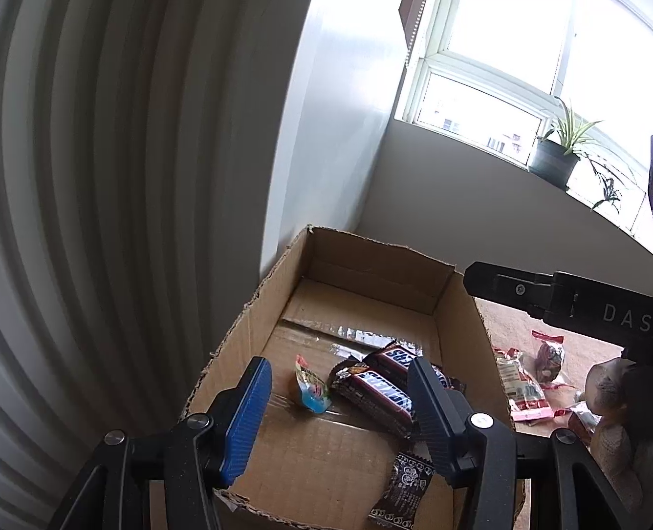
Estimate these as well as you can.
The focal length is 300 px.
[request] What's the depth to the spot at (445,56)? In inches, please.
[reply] 44.8
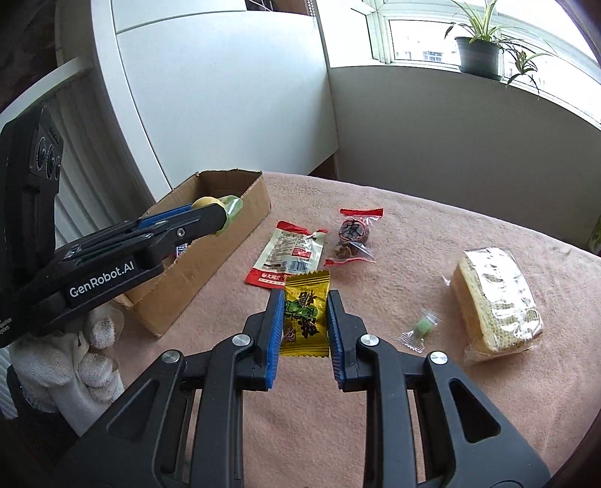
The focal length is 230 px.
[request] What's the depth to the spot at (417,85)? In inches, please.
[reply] 20.3
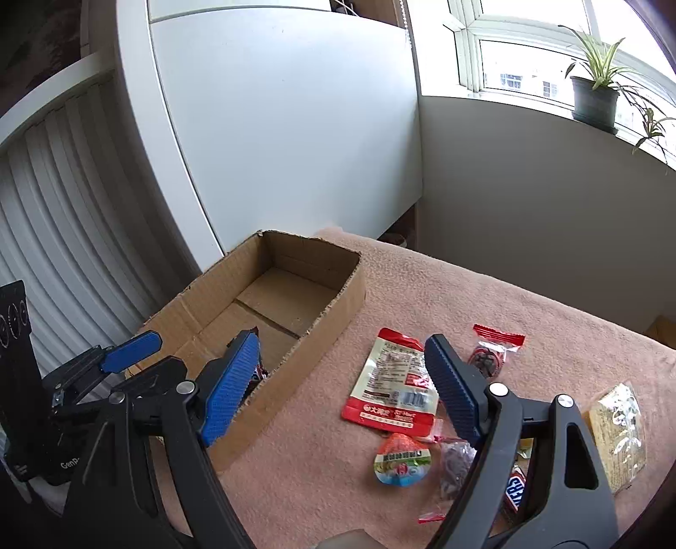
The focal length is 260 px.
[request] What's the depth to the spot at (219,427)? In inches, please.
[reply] 2.6
